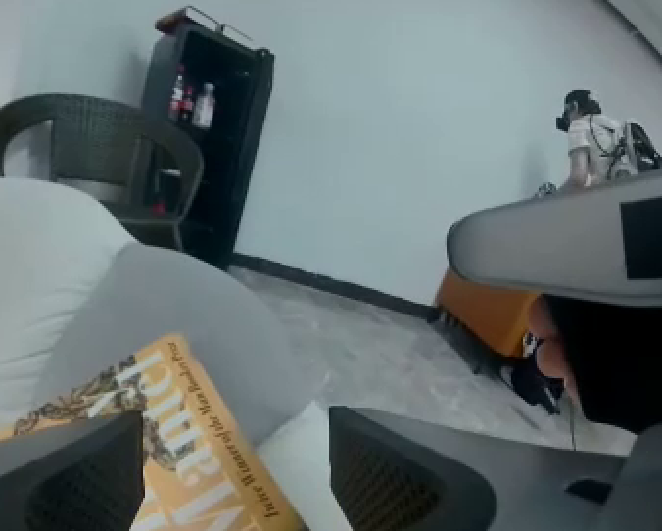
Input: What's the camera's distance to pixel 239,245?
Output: 65.9 inches
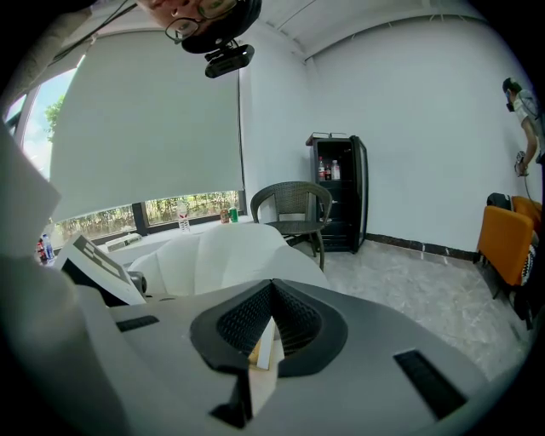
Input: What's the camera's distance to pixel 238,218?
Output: 44.4 inches
